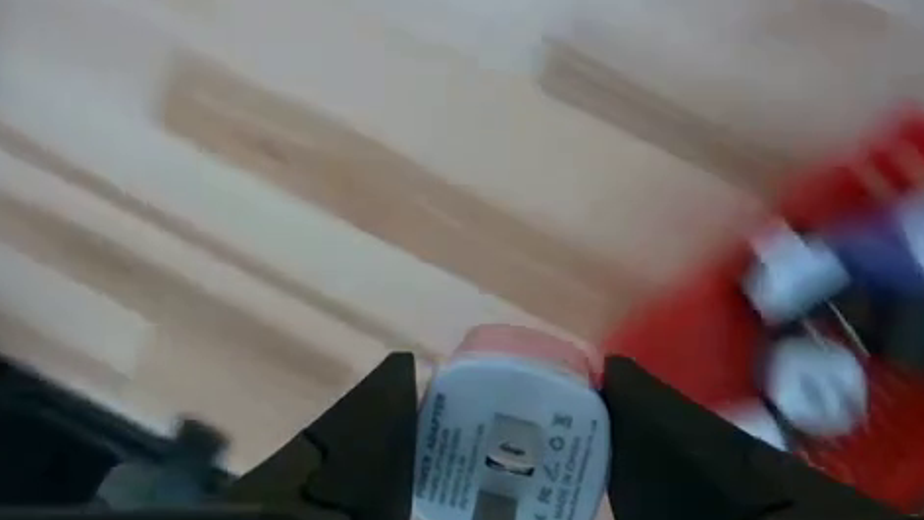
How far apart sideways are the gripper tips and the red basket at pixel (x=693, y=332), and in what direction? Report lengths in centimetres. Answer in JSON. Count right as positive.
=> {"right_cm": 9.6}
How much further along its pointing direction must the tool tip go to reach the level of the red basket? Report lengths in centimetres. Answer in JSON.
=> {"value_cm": 15.5}
